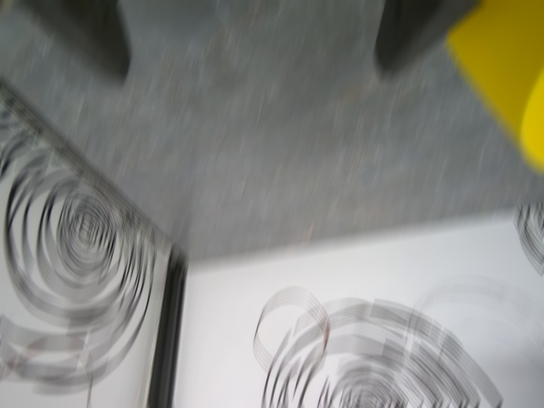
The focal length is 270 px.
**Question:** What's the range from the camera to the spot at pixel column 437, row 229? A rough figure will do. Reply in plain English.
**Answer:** The photo places the spot at pixel column 437, row 229 at a depth of 50 cm.

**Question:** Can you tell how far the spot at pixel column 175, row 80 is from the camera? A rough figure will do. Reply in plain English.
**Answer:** From the viewpoint of this photo, the spot at pixel column 175, row 80 is 23 cm away.

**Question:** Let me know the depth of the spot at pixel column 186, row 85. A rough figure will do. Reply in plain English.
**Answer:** From where the picture was taken, the spot at pixel column 186, row 85 is about 23 cm away.

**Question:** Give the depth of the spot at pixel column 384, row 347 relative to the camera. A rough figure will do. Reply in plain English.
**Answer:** The spot at pixel column 384, row 347 appears at a camera distance of 42 cm.

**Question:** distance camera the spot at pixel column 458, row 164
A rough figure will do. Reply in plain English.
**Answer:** From the lens, the spot at pixel column 458, row 164 is about 35 cm away.

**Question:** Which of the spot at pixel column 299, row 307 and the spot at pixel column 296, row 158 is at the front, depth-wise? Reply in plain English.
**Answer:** In the comparison between the spot at pixel column 299, row 307 and the spot at pixel column 296, row 158, the closer to the camera is the spot at pixel column 296, row 158.

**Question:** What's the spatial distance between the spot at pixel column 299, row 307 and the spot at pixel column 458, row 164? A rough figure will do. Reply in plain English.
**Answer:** The segment joining the spot at pixel column 299, row 307 and the spot at pixel column 458, row 164 has a length of 31 cm.

